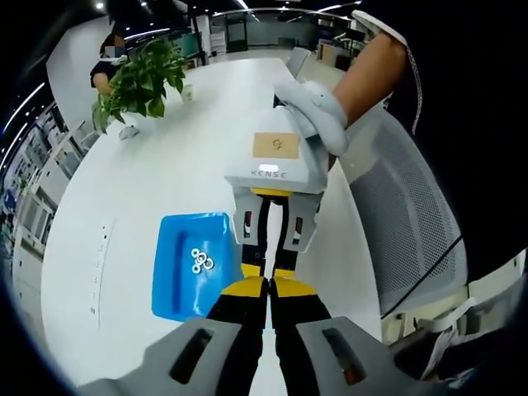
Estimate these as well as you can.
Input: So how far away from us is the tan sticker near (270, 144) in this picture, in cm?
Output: 9.3 cm
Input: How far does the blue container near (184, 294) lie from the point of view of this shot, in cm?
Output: 23.3 cm
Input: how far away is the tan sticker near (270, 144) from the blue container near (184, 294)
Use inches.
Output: 10.8 in
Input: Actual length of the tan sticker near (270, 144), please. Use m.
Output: 0.025 m
